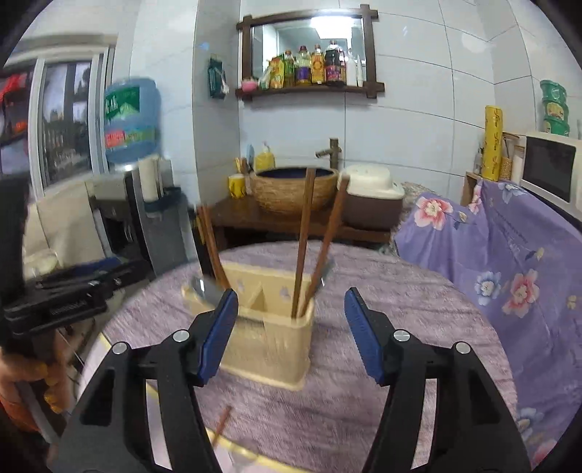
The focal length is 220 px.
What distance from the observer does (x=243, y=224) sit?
2.752 ft

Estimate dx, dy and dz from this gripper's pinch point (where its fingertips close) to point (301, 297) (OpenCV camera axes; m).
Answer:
(0.010, 0.033, 0.113)

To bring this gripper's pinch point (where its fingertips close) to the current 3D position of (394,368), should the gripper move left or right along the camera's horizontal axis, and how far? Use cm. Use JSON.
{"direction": "right", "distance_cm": 3.6}

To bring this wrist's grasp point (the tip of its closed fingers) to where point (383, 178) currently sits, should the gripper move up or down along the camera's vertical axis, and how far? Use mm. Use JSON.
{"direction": "up", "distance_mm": 213}

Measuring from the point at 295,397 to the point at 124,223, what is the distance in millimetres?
942

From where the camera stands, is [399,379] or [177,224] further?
[177,224]

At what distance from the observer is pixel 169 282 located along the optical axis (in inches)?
18.37

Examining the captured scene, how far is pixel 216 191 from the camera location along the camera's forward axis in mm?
1038

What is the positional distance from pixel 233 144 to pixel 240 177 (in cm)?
20.3

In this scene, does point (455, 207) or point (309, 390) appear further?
point (455, 207)

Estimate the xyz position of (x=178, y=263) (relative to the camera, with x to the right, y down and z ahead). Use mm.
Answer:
(-585, 148, 1042)

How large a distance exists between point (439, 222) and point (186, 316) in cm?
74.8

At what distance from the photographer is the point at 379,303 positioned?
399 millimetres

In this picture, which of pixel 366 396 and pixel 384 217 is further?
pixel 384 217

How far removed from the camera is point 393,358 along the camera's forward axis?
2.75 inches

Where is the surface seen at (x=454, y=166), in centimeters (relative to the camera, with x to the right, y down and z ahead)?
(85.6, -35.9, 90.4)

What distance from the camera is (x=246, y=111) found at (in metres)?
1.093

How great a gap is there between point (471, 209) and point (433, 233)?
0.340m

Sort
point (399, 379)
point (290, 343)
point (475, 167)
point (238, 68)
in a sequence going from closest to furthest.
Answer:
point (399, 379)
point (290, 343)
point (475, 167)
point (238, 68)

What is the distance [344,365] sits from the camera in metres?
0.284

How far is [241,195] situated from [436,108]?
111.9 cm

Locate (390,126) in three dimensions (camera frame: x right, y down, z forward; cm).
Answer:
(48.6, -53.6, 93.7)

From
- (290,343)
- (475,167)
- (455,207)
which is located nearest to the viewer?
(290,343)

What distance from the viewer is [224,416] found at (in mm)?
206

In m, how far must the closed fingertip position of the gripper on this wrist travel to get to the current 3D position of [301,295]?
0.117

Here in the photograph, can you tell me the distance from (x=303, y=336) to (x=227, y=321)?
11.8 cm

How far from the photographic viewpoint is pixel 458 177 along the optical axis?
91.9 cm
